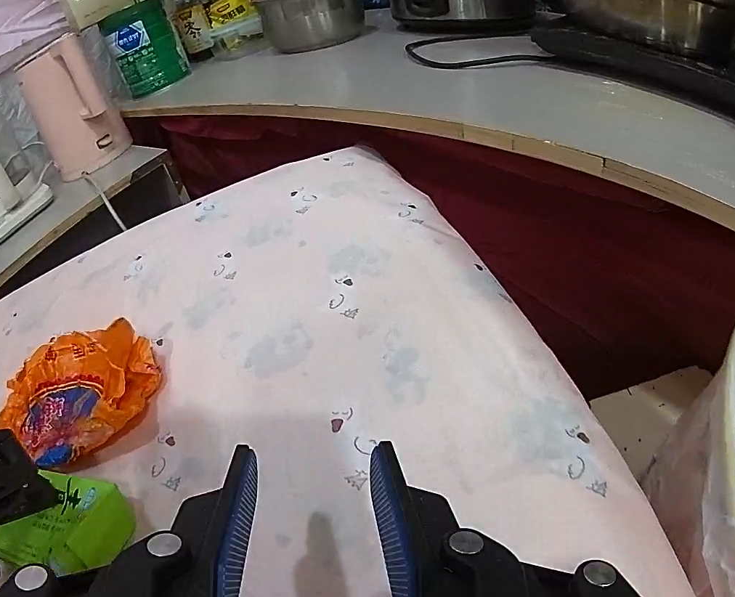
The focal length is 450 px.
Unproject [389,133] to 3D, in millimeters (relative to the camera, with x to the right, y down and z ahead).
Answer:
(24, -157, 409)

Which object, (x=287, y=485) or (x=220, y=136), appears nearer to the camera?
(x=287, y=485)

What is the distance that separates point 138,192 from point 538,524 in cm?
65.8

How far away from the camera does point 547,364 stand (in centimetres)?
19.5

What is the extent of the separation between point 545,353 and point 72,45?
2.331 ft

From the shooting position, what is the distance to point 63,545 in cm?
13.1

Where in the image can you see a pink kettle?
[78, 100]

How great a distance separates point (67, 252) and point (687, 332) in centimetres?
78.9

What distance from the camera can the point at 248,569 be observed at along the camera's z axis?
14.8cm

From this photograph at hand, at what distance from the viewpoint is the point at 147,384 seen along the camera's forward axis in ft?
0.698

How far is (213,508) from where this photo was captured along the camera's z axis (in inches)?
3.29

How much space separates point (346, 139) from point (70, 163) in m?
0.503

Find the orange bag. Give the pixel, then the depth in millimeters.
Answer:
(86, 391), 207 millimeters

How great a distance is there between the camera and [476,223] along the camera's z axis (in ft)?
1.707

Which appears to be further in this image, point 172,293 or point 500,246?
point 500,246

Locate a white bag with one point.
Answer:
(703, 500)

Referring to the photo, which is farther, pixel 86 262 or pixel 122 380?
pixel 86 262

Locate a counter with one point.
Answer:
(456,78)

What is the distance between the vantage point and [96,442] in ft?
0.618

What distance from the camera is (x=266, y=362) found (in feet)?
0.741

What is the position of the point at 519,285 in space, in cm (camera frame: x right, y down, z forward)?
(19.0, -2.0, 54.1)
